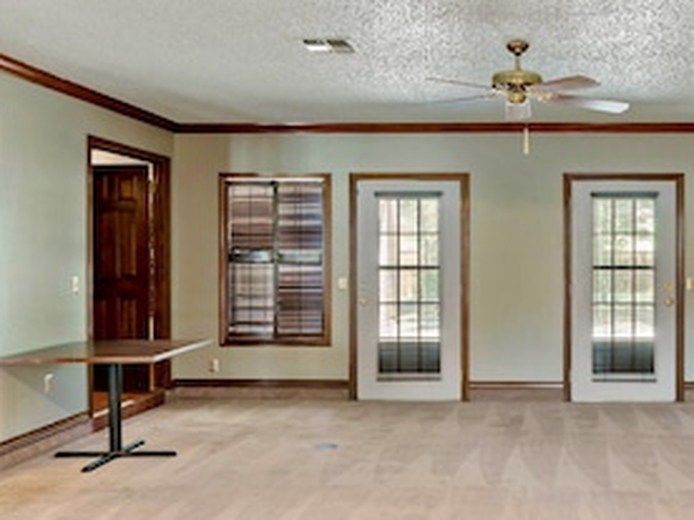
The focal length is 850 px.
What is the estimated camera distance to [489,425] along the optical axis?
6529 millimetres

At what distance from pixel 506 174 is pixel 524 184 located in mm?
186

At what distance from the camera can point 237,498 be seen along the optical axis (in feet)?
15.8

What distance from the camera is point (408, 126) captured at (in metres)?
7.74

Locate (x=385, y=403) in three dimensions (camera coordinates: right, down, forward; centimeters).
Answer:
(37, 129, 765)

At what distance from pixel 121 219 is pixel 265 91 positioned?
2.59 m

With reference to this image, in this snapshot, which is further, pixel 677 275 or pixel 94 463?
pixel 677 275

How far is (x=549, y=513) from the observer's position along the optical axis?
13.8 feet

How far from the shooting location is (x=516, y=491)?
15.3 ft

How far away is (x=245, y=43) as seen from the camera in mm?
5053

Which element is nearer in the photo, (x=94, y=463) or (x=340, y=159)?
(x=94, y=463)

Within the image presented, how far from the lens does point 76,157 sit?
6.72m

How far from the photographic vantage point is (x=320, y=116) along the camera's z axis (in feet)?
24.8

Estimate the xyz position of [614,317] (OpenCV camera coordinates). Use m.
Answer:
(2.43, 0.53, 7.40)

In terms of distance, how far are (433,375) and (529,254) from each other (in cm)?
141

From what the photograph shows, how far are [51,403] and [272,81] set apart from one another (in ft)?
8.78

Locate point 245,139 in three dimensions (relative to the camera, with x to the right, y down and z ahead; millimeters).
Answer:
(-880, -1109, 8188)

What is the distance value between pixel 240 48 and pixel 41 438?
2.95 meters

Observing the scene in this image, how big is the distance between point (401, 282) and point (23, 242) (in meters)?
3.12

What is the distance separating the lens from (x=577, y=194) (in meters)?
7.47
